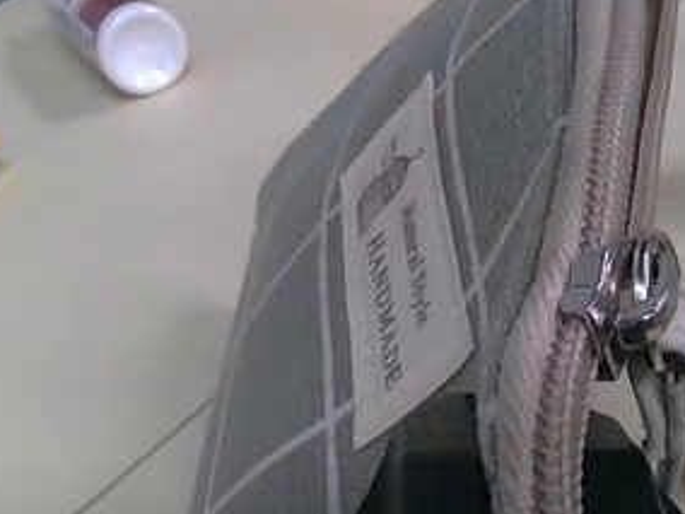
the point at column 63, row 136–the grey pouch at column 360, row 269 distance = 11.8 inches
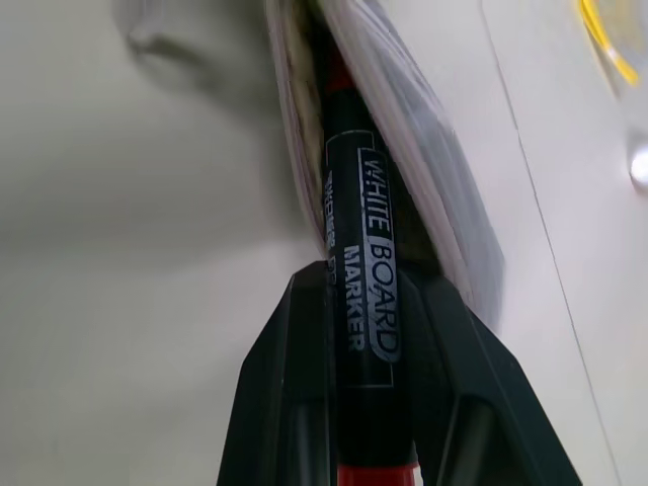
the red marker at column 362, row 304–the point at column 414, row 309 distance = 0.4 inches
